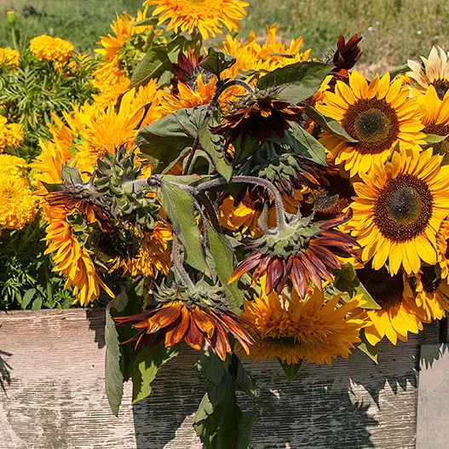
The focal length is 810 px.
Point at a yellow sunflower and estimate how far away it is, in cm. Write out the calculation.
Position in the image: (403, 210)
Edge pixels: (376, 268), (430, 151)
Size in pixels = sqrt((430 - 376)^2 + (268 - 151)^2) = 129 px
Physical size: about 11.9 cm
Distance = focal length * physical size / size in pixels = 810 * 11.9 / 129 = 74.7 cm
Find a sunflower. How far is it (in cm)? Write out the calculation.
Position in the image: (189, 327)
Edge pixels: (114, 319), (250, 334)
Size in pixels = sqrt((250 - 114)^2 + (334 - 319)^2) = 137 px
Physical size: about 11.2 cm
Distance = focal length * physical size / size in pixels = 810 * 11.2 / 137 = 66.2 cm
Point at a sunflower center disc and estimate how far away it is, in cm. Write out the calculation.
Position in the image: (403, 208)
Edge pixels: (390, 240), (415, 176)
Size in pixels = sqrt((415 - 390)^2 + (240 - 176)^2) = 69 px
Physical size: about 6.3 cm
Distance = focal length * physical size / size in pixels = 810 * 6.3 / 69 = 74.0 cm
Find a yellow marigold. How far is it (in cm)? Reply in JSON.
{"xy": [8, 201], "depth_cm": 85.6}
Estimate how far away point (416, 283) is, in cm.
79.5
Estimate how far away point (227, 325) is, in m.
0.65
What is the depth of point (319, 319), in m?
0.77
